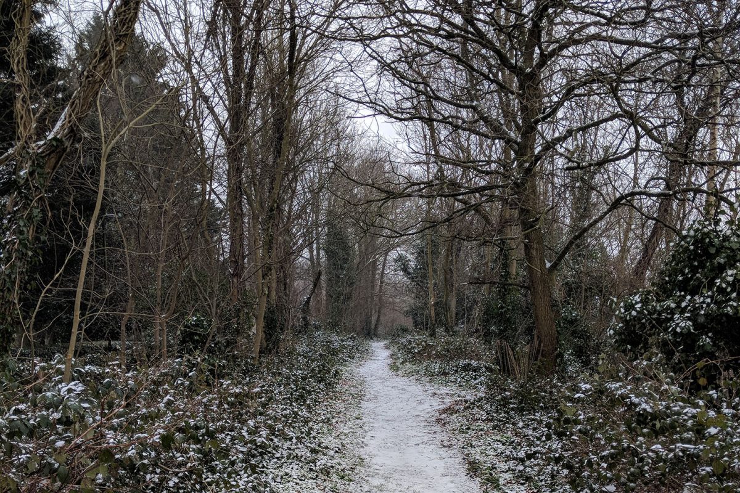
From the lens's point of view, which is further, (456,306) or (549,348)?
(456,306)

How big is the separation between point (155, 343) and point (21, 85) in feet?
15.3

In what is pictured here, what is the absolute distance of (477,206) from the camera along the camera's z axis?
341 inches

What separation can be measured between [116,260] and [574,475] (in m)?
13.4

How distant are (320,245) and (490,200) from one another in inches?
702

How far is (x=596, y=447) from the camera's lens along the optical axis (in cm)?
492

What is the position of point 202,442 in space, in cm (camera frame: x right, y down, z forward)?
(-159, 186, 468)

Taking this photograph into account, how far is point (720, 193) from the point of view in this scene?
6645 mm

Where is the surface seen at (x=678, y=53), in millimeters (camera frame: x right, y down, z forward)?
(4412, -2755, 7055)

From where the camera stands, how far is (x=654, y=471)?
4160 mm

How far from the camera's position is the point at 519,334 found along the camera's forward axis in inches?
496

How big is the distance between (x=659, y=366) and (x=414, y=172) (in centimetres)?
1684

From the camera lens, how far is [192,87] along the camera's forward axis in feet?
23.0

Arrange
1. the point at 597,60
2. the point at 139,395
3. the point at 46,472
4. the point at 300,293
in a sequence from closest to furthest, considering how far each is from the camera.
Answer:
the point at 46,472 < the point at 139,395 < the point at 597,60 < the point at 300,293

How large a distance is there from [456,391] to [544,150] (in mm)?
6107

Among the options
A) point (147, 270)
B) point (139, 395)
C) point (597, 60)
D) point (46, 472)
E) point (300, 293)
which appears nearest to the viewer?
point (46, 472)

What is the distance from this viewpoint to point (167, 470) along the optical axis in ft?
13.4

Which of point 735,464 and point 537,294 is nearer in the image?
point 735,464

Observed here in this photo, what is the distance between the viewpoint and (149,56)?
7934 mm

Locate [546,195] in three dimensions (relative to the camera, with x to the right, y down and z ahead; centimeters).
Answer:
(431, -124, 1203)

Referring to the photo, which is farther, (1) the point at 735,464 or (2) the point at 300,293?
(2) the point at 300,293

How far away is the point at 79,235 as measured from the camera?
14266 mm

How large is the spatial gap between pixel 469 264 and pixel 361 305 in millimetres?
14263
